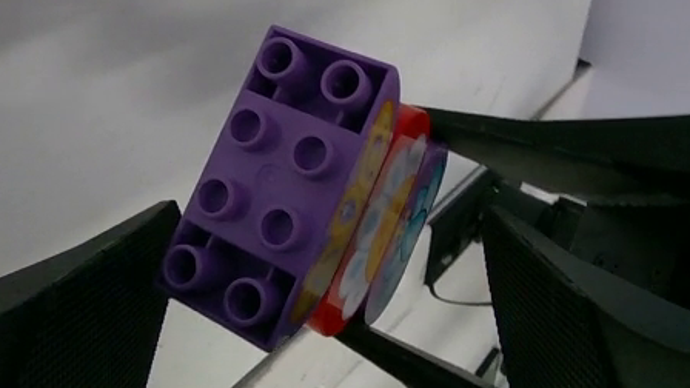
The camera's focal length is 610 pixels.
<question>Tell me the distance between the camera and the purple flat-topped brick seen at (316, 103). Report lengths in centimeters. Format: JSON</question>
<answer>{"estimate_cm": 12.9}</answer>
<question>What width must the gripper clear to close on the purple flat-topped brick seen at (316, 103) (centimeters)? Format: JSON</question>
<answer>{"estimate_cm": 3.3}</answer>
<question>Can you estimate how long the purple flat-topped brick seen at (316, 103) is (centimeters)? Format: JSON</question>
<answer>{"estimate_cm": 6.0}</answer>
